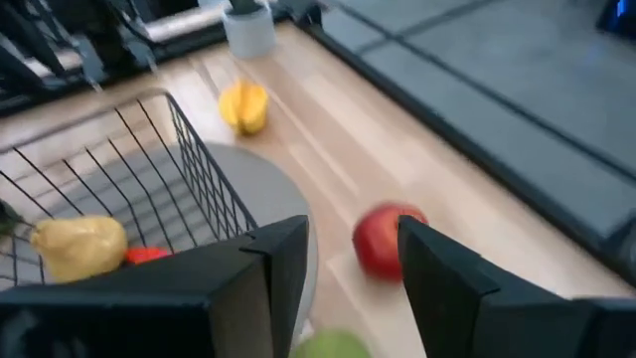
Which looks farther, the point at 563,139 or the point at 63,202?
the point at 563,139

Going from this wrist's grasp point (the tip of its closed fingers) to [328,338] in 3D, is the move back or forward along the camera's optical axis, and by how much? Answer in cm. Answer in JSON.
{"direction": "forward", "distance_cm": 14.2}

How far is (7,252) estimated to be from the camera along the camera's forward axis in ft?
1.25

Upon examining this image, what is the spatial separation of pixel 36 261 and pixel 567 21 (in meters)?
3.33

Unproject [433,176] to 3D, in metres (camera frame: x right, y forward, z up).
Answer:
(0.154, 0.422, 0.000)

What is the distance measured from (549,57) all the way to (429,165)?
2.36m

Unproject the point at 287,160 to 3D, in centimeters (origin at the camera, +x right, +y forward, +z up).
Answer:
(-4.3, 45.5, 2.2)

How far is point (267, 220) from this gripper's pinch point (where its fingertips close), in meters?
0.29

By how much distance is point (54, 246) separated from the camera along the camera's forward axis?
30.2cm

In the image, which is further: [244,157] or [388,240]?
[244,157]

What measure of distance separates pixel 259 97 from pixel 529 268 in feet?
1.34

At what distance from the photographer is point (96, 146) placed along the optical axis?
0.50 metres

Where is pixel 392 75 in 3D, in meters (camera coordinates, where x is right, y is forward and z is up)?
(0.487, 2.084, 0.665)

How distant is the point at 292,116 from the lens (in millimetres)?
516

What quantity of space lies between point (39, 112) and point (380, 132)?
606 millimetres

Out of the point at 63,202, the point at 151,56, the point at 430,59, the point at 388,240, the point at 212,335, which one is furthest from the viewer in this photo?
the point at 430,59

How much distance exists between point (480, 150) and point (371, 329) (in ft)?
0.91

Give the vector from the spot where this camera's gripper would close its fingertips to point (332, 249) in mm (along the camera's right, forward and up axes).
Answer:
(6, 256, -65)

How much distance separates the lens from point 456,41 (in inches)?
91.40

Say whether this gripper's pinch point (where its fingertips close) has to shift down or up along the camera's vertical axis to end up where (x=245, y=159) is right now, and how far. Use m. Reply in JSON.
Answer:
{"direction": "up", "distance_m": 0.043}

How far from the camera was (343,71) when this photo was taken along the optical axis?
589mm

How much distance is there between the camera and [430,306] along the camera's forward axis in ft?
0.26

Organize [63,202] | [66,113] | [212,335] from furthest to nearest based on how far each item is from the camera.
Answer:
1. [66,113]
2. [63,202]
3. [212,335]

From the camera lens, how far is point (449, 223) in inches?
14.86

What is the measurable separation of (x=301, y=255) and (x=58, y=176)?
0.53 metres

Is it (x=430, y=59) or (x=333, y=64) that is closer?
(x=333, y=64)

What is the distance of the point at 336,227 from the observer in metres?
0.38
